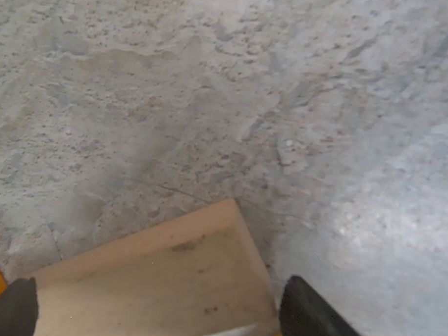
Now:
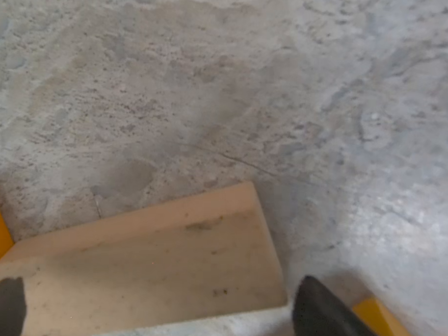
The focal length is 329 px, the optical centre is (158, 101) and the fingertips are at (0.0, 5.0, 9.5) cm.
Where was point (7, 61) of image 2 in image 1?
out of view
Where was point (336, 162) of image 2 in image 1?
[261, 187]
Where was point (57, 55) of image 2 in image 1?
[8, 105]
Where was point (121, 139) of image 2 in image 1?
[71, 177]
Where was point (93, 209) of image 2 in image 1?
[52, 244]
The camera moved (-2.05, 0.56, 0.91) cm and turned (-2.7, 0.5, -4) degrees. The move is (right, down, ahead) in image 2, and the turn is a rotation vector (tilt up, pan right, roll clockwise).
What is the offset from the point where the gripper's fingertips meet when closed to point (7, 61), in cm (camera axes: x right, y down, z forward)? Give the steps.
Match in image 1: out of view, so can't triangulate
Estimated depth ≈ 10.7 cm
Right of the camera = (x - centre x) * depth / focal length = (7 - 158) * 10.7 / 329 = -4.9 cm
Down from the camera = (y - centre y) * depth / focal length = (61 - 101) * 10.7 / 329 = -1.3 cm
From the fingertips = (right, down, depth) - fingertips = (-4.9, -1.3, 10.7) - (0.0, 5.0, 9.5) = (-4.9, -6.3, 1.2) cm
Between the fingers? no
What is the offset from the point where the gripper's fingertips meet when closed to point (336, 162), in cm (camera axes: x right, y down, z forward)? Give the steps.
Match in image 1: (261, 187)
Lens distortion: small
With the camera's turn undone = (261, 187) rotated by (2.7, -0.5, 4) degrees = (251, 177)
Parallax in x = 251 - 336 = -85 px
Pixels from centre = 251 - 158 = 93 px
Depth = (focal length * move right - pixels from centre * move ahead) / parallax = (329 * (-2.05) - 93 * 0.91) / (-85) = (-674.45 - 84.63) / (-85) = -759.08 / (-85) = 8.9 cm
Right of the camera ≈ 4.8 cm
Down from the camera ≈ 1.5 cm
From the fingertips = (right, down, depth) - fingertips = (4.8, 1.5, 8.9) - (0.0, 5.0, 9.5) = (4.8, -3.5, -0.6) cm
Between the fingers? no
